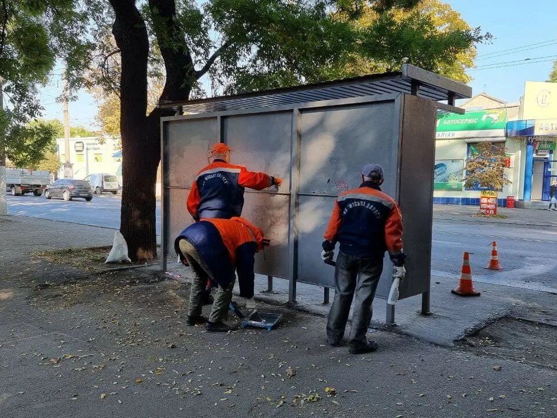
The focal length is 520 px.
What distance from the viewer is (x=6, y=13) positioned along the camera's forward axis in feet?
28.7

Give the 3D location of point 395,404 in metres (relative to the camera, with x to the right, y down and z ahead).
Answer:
(0.82, 1.38, 3.69)

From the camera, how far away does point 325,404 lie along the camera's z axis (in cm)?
369

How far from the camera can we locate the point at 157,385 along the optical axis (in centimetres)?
403

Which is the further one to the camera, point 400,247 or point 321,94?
point 321,94

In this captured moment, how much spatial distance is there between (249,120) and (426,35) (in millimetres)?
4063

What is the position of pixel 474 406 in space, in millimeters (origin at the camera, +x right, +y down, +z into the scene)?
(1371, 1380, 3664)

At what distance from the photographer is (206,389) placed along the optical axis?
13.0 feet

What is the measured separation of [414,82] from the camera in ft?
17.8

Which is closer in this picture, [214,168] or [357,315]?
[357,315]

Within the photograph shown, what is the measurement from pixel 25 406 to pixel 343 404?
2.24 meters

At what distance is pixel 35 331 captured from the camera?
17.5 ft

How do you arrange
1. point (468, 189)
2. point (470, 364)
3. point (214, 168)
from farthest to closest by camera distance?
point (468, 189) > point (214, 168) > point (470, 364)

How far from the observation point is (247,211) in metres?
7.00

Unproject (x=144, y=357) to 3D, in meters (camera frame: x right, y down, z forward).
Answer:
(-1.19, 1.32, 4.63)

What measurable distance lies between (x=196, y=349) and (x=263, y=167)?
9.16 feet

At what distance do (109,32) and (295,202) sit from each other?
815cm

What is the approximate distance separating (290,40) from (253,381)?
622 centimetres

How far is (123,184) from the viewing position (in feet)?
30.6

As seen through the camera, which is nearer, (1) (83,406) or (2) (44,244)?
(1) (83,406)

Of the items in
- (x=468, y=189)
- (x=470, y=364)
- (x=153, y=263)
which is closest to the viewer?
(x=470, y=364)

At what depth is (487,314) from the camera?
6.19 metres

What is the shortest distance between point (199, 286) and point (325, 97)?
2982 millimetres
